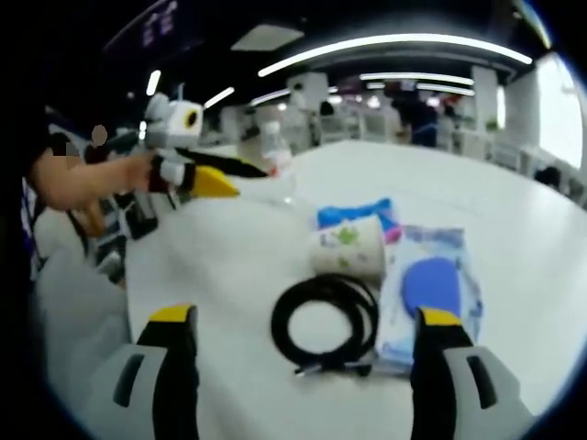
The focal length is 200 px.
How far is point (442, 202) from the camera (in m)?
0.342
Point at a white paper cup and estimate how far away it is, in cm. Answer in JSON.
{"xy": [349, 247], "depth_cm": 19.9}
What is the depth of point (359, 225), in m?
0.209
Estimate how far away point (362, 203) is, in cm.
38.5
